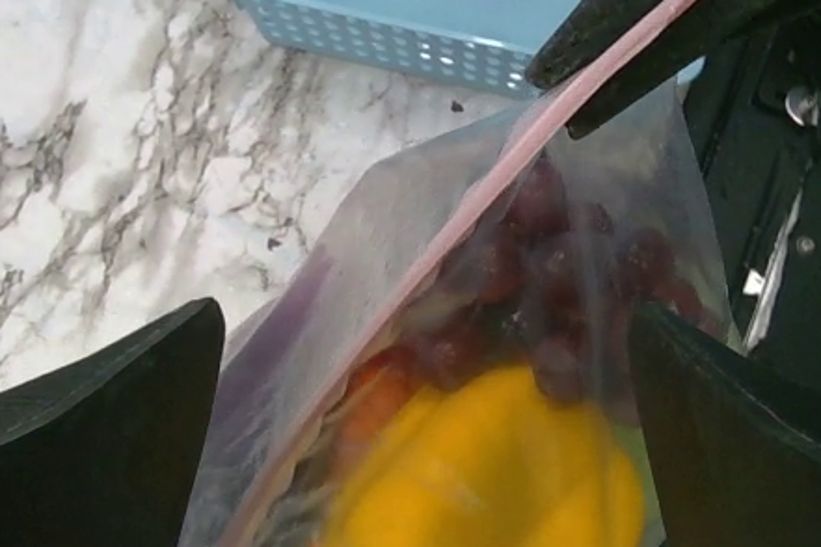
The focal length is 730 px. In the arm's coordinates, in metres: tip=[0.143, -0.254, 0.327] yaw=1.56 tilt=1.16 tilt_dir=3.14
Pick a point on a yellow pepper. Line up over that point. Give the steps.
Yellow pepper: pixel (484, 523)
Spot straight below the gripper: (449, 403)
Gap right in the picture ~ 0.014 m
Gap up in the picture ~ -0.044 m
Picture right, in the arm's axes = (cos(yaw), sin(yaw)) = (cos(1.56), sin(1.56)) = (0.011, 1.000)
Picture up, in the arm's axes = (-sin(yaw), cos(yaw)) = (-1.000, 0.011)
Move = gap right * picture right + gap up * picture up = 0.014 * (0.011, 1.000) + (-0.044) * (-1.000, 0.011) = (0.044, 0.014) m
Goal = tip + move = (0.143, -0.254) + (0.044, 0.014) = (0.187, -0.240) m
Length of the move = sqrt(0.044**2 + 0.014**2) = 0.046 m
Already lined up (within 0.02 m)? 0.046 >= 0.02, so no
